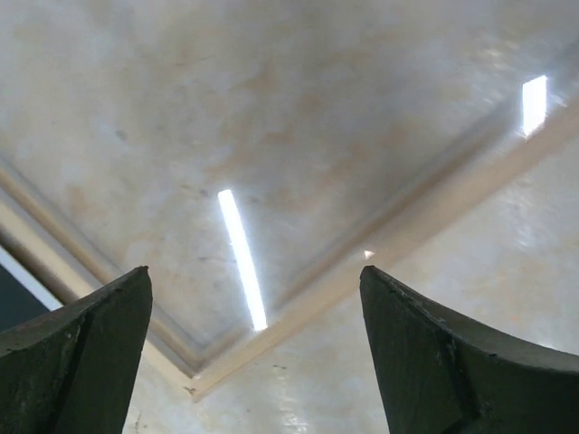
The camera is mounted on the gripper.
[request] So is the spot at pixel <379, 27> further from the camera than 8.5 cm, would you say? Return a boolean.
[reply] true
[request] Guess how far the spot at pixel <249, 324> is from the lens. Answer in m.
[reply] I'd say 0.234 m.
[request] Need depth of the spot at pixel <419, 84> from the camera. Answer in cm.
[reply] It's roughly 16.5 cm from the lens.
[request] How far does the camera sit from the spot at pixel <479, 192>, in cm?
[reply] It's roughly 17.5 cm from the lens.
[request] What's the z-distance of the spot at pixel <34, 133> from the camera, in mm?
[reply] It's about 222 mm away.
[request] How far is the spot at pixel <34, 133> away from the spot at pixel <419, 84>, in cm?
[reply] Just about 21.3 cm.
